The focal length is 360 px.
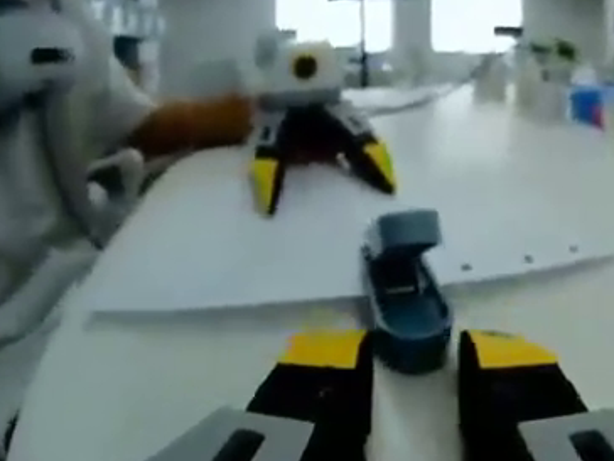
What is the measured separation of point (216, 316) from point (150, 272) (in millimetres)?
68

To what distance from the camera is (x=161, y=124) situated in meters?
0.47

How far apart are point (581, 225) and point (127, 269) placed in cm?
29.6

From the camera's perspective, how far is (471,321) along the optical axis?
0.14 metres

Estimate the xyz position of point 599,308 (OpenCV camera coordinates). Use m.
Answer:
(0.126, 0.042, 0.119)

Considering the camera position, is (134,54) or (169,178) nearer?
(169,178)

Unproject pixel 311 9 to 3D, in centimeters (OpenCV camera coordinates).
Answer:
(-9.0, -270.8, 389.2)

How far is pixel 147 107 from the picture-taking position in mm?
479

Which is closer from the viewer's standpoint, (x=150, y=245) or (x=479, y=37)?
(x=150, y=245)

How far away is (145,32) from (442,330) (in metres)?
4.20

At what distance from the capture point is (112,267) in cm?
21.9

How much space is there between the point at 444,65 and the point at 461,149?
4.60 meters

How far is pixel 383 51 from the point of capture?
13.454 ft

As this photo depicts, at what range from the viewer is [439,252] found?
191 mm

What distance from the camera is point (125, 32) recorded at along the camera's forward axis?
2.86m

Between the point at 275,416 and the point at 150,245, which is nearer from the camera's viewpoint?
the point at 275,416

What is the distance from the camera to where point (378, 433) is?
10.2cm

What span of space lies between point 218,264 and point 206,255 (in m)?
0.02

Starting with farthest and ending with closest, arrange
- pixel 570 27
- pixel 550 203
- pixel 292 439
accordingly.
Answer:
pixel 570 27, pixel 550 203, pixel 292 439

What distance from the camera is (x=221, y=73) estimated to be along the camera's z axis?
3.98m

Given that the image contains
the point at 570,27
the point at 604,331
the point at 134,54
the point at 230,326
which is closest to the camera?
the point at 604,331

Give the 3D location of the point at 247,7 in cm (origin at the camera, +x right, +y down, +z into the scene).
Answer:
(-92.0, -267.4, 384.9)

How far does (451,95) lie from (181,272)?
86.0 centimetres
